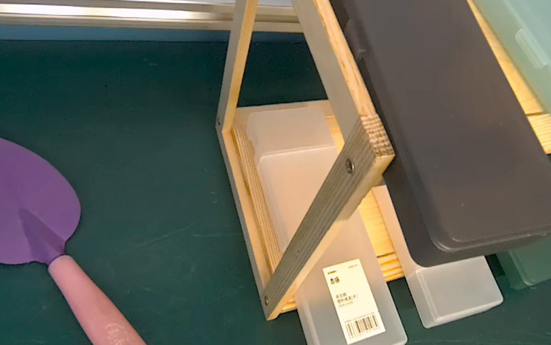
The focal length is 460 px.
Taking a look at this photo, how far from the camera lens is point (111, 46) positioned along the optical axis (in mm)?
449

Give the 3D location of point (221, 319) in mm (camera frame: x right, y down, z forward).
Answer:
(-37, 103, 360)

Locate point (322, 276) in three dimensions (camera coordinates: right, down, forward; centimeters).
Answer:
(3.7, 7.1, 33.9)

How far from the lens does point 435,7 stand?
20.5 centimetres

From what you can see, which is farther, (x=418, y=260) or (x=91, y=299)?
(x=91, y=299)

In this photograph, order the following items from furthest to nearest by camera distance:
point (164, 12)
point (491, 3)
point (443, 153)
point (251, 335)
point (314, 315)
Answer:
point (164, 12) > point (251, 335) > point (314, 315) > point (491, 3) > point (443, 153)

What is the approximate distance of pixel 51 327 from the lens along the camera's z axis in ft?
1.11

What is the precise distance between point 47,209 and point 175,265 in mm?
100

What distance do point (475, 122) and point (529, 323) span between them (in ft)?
1.03

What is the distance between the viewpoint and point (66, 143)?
1.305 feet

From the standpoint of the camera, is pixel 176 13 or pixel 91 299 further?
pixel 176 13

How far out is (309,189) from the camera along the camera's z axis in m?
0.37

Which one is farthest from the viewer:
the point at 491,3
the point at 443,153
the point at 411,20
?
the point at 491,3

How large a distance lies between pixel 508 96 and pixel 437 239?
75 millimetres

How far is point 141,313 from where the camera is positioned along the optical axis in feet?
1.16

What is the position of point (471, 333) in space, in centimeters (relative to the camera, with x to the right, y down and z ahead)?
(17.6, 13.3, 39.1)

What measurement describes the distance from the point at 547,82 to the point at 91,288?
1.024 feet

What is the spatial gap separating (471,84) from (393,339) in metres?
0.20

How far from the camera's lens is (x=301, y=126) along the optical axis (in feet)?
1.32

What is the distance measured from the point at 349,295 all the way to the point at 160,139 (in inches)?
8.14

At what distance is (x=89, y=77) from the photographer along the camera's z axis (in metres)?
0.43

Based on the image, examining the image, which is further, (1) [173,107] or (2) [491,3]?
(1) [173,107]

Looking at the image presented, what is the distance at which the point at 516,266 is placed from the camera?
1.260 ft
